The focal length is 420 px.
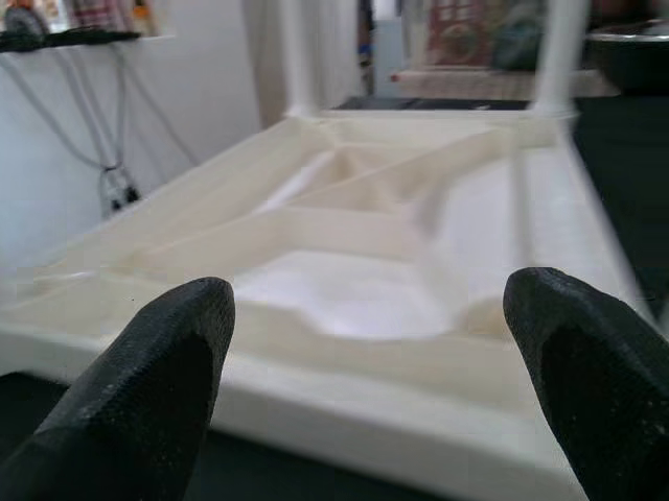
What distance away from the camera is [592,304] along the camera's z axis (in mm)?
74

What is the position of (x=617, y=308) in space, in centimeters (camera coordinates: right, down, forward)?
(4.8, 1.1, 7.2)

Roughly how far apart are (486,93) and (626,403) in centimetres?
108.1

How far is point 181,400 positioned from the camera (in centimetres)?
7.1

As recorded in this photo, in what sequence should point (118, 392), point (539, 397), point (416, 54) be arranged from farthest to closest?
1. point (416, 54)
2. point (539, 397)
3. point (118, 392)

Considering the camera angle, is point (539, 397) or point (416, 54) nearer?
point (539, 397)

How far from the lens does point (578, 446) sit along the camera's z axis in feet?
0.240

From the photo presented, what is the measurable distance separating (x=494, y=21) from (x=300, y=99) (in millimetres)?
646

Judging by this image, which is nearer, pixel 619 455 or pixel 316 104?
pixel 619 455

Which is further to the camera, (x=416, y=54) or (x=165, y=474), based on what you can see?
(x=416, y=54)

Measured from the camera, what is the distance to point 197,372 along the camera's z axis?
7.6 cm

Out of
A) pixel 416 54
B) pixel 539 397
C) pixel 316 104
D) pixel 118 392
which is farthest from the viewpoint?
pixel 416 54

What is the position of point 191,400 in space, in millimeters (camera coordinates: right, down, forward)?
(-25, 27, 74)

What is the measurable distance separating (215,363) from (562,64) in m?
0.535

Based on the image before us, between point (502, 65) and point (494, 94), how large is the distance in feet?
0.213

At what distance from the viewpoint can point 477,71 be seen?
1.017m

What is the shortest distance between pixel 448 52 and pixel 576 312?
1.100m

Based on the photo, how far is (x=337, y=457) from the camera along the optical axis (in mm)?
158

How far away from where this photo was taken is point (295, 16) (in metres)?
0.534

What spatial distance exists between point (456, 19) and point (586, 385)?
1.112m

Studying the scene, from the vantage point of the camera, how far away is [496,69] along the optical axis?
3.266 ft

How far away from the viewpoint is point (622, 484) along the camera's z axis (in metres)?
0.063

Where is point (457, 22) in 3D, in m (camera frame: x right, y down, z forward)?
(0.284, -0.530, 1.001)
